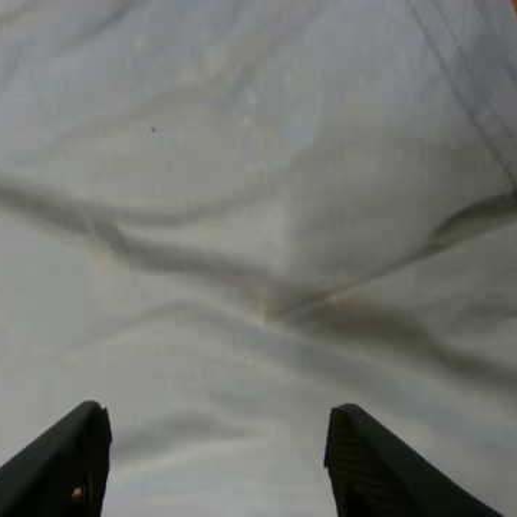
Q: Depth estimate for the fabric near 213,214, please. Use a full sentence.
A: The distance between the camera and the fabric near 213,214 comes out to 203 mm.
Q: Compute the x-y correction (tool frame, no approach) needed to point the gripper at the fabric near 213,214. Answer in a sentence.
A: The in-plane displacement between the gripper axis and the fabric near 213,214 amounts to 2 mm left and 3 mm up.
